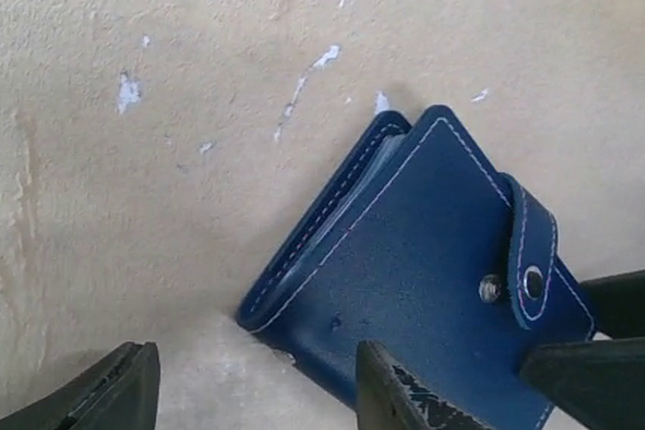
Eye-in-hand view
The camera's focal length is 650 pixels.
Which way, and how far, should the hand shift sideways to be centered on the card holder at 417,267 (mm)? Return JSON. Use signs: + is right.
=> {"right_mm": 43}
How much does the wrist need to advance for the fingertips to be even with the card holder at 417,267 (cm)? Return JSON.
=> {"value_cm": 3.4}
